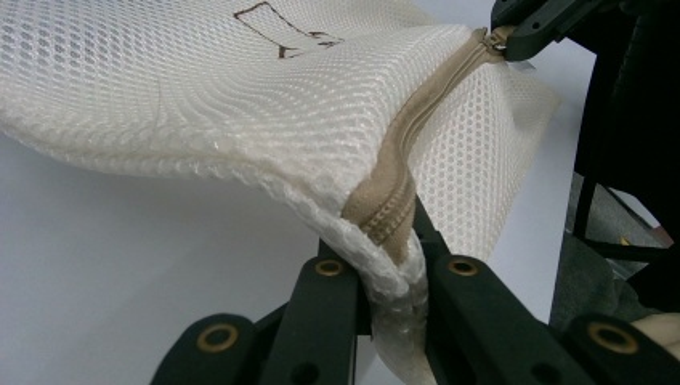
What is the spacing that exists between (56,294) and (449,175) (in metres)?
0.133

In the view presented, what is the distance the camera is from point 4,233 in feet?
0.341

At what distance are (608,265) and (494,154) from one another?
0.684 feet

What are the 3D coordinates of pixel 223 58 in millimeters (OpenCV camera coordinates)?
(-56, -64, 166)

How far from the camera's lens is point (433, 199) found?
12.0cm

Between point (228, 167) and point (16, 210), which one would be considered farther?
point (16, 210)

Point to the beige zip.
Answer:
(400, 172)

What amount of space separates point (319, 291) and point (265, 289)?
0.061 m

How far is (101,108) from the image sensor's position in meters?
0.103

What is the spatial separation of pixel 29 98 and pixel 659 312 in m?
0.397

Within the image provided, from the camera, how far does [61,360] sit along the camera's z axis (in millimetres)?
91

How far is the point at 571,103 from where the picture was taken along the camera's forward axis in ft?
0.946

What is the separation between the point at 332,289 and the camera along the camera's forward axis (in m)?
0.064

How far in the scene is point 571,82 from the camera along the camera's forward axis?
1.045 feet

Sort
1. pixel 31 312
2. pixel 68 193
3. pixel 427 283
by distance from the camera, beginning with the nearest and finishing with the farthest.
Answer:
pixel 427 283 < pixel 31 312 < pixel 68 193

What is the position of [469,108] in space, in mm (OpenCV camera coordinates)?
(57, -38, 155)

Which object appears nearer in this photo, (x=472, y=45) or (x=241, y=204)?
(x=241, y=204)

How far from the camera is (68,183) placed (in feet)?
0.391
